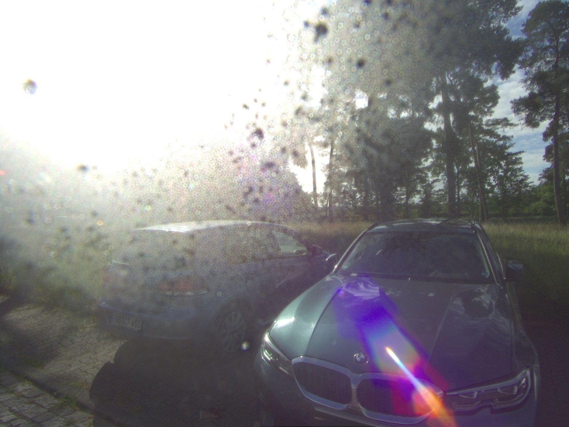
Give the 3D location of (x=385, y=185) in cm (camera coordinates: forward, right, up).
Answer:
(840, 246, 65)

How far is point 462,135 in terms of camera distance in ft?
35.0

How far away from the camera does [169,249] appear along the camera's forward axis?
420 centimetres

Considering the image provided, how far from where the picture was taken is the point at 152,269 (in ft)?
11.7

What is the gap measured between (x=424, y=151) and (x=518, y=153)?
4429 cm

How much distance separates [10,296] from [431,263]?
24.6 feet

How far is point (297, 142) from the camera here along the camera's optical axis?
723 cm

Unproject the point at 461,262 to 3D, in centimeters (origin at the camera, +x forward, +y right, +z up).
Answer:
(396, 206, -55)

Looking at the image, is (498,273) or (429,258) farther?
(429,258)

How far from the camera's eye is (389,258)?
439 centimetres

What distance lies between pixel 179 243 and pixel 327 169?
50794 mm

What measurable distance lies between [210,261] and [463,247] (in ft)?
9.19

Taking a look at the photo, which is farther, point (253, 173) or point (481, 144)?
point (481, 144)

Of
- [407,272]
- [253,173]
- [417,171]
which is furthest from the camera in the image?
[253,173]

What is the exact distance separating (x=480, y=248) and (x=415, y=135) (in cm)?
512

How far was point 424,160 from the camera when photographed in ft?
29.6

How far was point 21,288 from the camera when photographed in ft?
22.8

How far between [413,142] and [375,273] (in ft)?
15.3

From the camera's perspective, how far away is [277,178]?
23908 millimetres

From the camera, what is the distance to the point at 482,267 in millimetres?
3732

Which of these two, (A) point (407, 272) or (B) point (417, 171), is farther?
(B) point (417, 171)

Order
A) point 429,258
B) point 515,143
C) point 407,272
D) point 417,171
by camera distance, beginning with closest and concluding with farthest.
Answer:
1. point 407,272
2. point 429,258
3. point 417,171
4. point 515,143

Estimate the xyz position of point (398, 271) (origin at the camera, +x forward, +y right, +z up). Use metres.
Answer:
(4.21, 1.40, -0.68)
